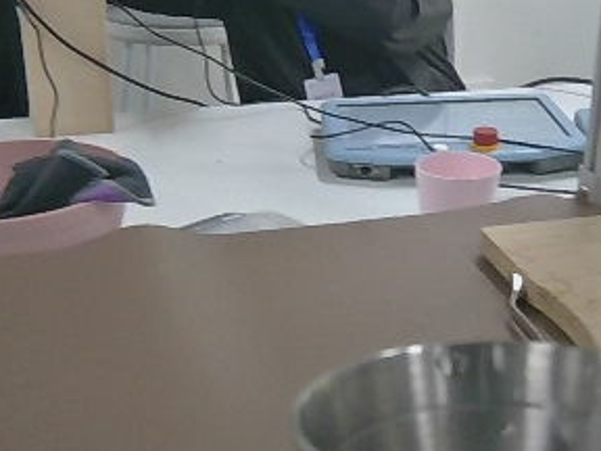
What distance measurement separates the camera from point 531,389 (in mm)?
198

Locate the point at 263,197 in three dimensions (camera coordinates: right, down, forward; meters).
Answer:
(-0.037, -0.029, 1.015)

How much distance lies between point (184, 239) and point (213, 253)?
2.7 centimetres

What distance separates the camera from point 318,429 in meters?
0.193

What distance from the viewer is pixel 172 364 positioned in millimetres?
510

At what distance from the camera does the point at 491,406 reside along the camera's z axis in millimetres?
197

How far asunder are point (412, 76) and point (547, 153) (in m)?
0.493

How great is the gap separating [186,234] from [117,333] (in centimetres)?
12.9

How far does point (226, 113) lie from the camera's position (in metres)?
1.304

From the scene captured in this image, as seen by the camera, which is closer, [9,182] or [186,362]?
[186,362]

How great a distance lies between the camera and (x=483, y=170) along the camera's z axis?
863 mm

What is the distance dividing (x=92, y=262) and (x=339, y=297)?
0.158 meters

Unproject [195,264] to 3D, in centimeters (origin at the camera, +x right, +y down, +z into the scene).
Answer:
(-6.5, 2.4, 61.9)

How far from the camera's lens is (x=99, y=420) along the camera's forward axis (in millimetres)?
464

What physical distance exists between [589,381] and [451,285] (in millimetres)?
387

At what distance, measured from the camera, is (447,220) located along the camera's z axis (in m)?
0.677

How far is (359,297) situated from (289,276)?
51 millimetres

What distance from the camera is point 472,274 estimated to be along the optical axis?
1.954 feet

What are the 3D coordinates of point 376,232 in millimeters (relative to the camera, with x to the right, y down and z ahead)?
(52, 5, 661)
